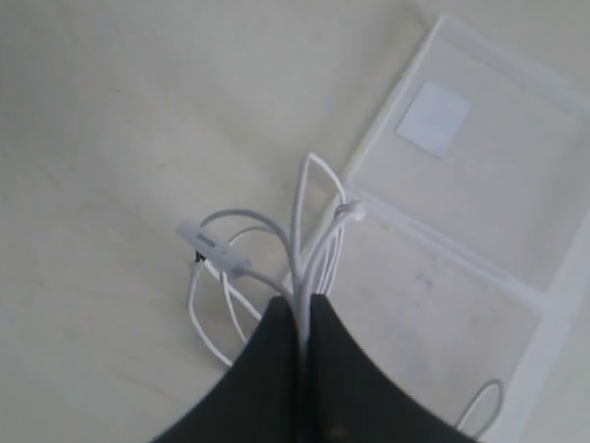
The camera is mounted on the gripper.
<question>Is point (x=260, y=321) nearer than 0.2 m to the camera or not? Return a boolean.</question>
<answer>True</answer>
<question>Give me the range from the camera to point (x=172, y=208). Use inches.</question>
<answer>About 8.1 in.</answer>
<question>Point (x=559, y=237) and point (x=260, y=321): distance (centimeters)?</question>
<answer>Somewhere around 17.2 cm.</answer>
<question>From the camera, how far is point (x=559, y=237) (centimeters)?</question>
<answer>It's 21.7 cm away.</answer>
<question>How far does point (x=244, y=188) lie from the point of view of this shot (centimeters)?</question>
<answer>I'd estimate 20.8 cm.</answer>
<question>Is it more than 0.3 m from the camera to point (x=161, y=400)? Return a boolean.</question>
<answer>False</answer>
